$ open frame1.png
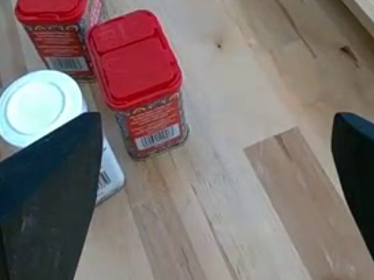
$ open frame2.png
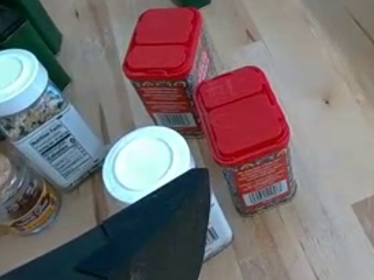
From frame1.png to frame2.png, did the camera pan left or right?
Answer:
left
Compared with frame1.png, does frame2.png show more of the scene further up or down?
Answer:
up
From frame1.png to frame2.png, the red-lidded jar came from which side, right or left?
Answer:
left
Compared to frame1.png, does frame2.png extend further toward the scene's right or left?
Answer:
left
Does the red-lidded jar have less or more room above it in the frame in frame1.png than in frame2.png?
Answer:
less
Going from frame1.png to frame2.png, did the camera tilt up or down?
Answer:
up
